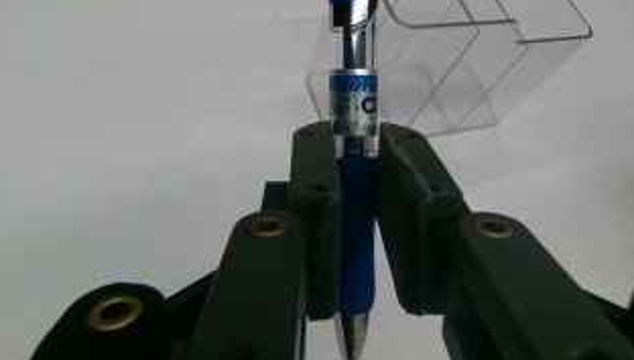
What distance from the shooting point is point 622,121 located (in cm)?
33.2

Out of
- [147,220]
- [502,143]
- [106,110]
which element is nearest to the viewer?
[147,220]

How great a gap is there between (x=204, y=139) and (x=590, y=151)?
10.45 inches

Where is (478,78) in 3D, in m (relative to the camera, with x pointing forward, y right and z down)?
(0.229, 0.085, -0.054)

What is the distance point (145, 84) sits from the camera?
0.251m

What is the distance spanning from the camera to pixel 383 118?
244 millimetres

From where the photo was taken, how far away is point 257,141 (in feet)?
0.823

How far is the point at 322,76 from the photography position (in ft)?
0.865

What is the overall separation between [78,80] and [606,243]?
0.331 m

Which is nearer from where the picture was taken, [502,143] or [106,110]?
[106,110]

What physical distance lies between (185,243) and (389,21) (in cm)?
13.9

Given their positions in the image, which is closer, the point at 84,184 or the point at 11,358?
the point at 11,358

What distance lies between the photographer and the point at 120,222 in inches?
8.43

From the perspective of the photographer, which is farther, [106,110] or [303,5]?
[303,5]

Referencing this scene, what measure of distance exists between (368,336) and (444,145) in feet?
0.424

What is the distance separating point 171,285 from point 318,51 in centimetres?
15.1

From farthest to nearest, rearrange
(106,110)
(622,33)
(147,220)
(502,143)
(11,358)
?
(622,33) → (502,143) → (106,110) → (147,220) → (11,358)

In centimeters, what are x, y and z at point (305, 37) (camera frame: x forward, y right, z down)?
(29.5, -0.8, -9.7)

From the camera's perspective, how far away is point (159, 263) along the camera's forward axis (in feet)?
0.690

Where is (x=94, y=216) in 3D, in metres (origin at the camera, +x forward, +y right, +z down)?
(0.212, -0.106, 0.017)

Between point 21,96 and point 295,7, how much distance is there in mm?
177

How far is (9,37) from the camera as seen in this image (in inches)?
9.59

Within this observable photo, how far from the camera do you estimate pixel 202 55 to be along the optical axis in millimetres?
268
